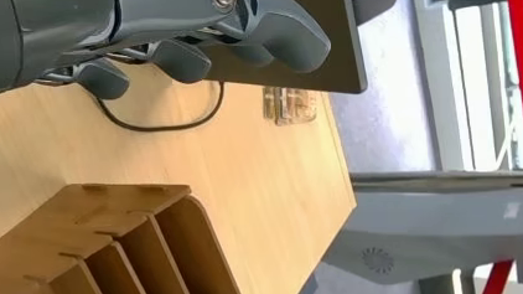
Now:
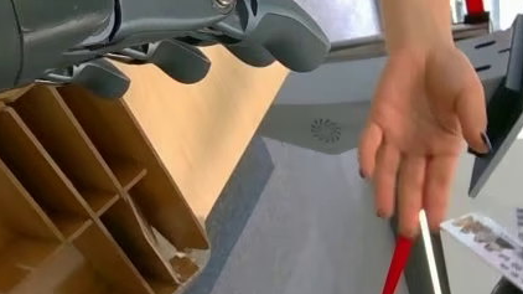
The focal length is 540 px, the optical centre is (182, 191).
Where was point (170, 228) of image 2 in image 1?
out of view
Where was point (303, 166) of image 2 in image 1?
[346, 289]
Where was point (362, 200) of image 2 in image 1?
out of view
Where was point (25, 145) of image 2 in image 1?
[122, 276]
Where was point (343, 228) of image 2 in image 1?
out of view
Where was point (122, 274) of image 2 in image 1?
out of view
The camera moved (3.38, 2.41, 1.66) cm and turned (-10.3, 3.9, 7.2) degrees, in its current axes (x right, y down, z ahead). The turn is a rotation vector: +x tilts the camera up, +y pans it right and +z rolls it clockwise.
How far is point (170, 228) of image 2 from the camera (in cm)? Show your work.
Match in image 1: out of view, so can't triangulate
Depth ≈ 38.9 cm
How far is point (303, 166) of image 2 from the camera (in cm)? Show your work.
Match in image 1: (346, 289)
Lens distortion: small
Without the rotation = (346, 289) rotated by (10.3, -3.9, -7.2) degrees = (309, 172)
Disparity in x = 309 − 303 = 6 px, too small to triangulate
Depth ≈ 215.8 cm
